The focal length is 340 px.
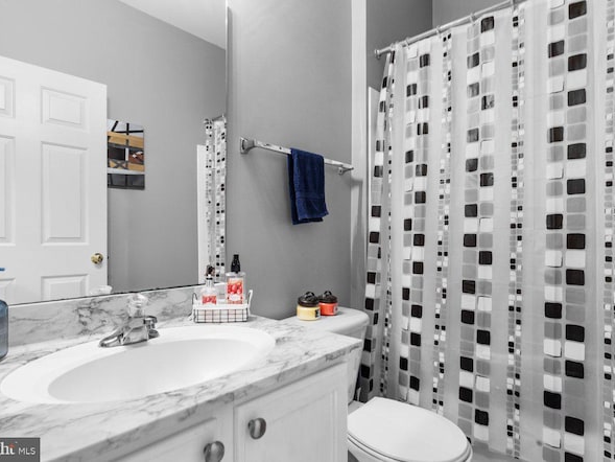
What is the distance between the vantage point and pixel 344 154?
1.97 m

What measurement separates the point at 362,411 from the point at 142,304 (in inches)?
37.3

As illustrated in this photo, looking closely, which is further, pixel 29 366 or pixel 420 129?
pixel 420 129

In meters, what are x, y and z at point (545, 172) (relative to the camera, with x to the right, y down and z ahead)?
(1.00, -0.24, 1.47)

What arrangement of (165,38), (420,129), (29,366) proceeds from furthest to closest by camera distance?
(420,129) > (165,38) > (29,366)

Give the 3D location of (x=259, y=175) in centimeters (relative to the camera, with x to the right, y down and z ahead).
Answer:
(-21, -24, 148)

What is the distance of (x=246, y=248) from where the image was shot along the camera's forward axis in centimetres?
143

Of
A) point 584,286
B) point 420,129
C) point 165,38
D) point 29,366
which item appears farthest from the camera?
point 420,129

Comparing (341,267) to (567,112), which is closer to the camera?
(567,112)

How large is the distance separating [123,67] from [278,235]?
2.80 ft

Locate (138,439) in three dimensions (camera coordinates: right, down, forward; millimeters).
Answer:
(-257, 316, 518)

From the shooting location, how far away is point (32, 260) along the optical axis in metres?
0.88

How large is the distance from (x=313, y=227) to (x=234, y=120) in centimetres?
66

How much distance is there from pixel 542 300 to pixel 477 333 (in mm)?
299

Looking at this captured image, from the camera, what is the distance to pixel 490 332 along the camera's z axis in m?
1.57

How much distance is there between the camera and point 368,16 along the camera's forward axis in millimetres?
1960

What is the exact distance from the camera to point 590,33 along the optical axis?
138 centimetres

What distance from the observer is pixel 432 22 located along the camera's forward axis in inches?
101

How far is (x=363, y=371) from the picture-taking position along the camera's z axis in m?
1.91

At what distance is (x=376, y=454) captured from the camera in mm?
1122

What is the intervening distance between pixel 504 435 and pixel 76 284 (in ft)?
5.84

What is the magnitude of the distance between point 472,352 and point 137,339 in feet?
4.67

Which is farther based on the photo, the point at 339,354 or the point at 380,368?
the point at 380,368
